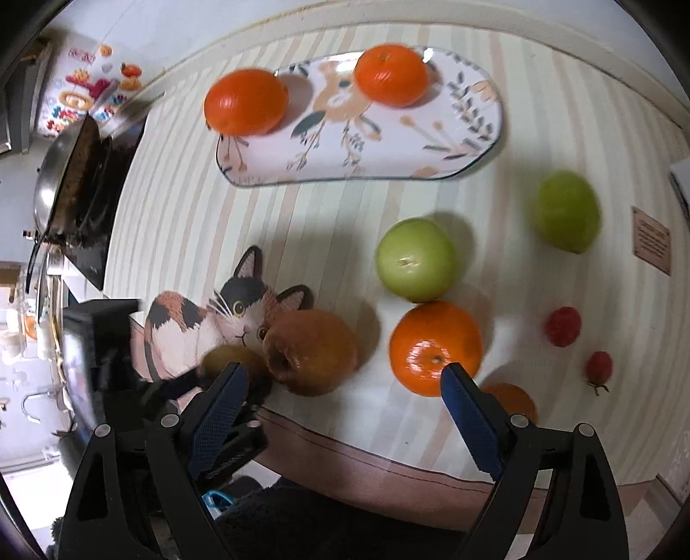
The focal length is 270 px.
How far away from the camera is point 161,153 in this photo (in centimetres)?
32.6

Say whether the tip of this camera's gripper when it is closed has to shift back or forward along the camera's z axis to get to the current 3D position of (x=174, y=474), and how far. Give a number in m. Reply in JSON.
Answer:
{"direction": "back", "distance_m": 0.083}

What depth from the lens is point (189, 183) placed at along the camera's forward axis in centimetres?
28.8

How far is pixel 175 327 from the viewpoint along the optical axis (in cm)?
28.7

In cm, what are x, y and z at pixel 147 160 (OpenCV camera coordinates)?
(-35.9, -24.2, 34.5)

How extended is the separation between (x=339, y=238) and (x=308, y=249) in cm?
2.9

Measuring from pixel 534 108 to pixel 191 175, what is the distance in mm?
403

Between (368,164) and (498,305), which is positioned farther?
(368,164)

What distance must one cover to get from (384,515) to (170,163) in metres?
0.535

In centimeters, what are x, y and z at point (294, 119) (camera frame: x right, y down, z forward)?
(-5.0, -17.7, 22.6)

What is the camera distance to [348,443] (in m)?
0.208

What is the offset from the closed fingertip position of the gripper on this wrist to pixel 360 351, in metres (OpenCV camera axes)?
(0.013, 0.010, 0.077)

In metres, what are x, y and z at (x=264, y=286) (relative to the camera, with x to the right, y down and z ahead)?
(-0.073, -0.006, 0.239)

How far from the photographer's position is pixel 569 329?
13.4cm

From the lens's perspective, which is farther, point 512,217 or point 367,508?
point 367,508

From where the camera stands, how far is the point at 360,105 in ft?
0.667

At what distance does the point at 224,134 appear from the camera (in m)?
0.212

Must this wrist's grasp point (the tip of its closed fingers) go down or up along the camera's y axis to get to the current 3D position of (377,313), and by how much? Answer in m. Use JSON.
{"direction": "up", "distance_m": 0.021}

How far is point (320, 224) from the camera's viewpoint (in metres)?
0.221

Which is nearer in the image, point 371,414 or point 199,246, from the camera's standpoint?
point 371,414

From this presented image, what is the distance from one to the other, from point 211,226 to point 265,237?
0.082m

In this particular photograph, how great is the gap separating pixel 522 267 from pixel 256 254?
23.0 cm

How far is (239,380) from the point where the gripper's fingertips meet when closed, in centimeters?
5.2

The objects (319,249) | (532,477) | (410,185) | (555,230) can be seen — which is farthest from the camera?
(319,249)

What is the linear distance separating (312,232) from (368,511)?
0.275m

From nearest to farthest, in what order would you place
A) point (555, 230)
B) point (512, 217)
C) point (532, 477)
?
point (532, 477)
point (555, 230)
point (512, 217)

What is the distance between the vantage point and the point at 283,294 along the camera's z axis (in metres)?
0.231
